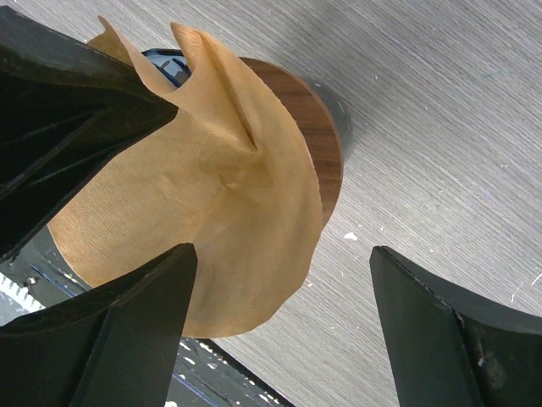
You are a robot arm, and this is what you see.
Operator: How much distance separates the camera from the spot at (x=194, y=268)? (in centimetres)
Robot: Roughly 14.7 centimetres from the viewpoint.
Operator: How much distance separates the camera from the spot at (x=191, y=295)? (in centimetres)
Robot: Roughly 14.7 centimetres from the viewpoint.
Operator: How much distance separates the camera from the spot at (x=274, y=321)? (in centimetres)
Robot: Roughly 36.5 centimetres from the viewpoint.
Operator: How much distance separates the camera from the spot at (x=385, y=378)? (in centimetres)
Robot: Roughly 35.0 centimetres from the viewpoint.
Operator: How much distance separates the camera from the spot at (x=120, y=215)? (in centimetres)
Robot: Roughly 14.2 centimetres from the viewpoint.
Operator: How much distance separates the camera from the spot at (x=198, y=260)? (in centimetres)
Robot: Roughly 14.2 centimetres from the viewpoint.
